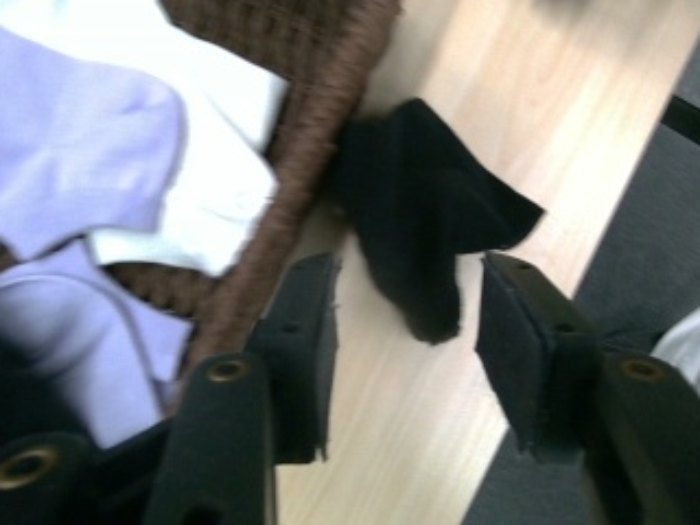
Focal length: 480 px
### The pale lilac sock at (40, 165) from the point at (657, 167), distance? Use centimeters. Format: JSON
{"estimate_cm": 40.5}

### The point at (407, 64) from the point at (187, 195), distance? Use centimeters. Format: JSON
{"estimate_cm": 13.1}

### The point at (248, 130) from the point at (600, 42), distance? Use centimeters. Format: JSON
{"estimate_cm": 20.1}

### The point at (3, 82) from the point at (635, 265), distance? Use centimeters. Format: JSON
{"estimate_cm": 41.3}

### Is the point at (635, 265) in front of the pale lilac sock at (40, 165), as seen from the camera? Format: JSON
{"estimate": false}

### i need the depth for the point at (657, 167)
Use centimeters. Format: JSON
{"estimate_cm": 36.2}

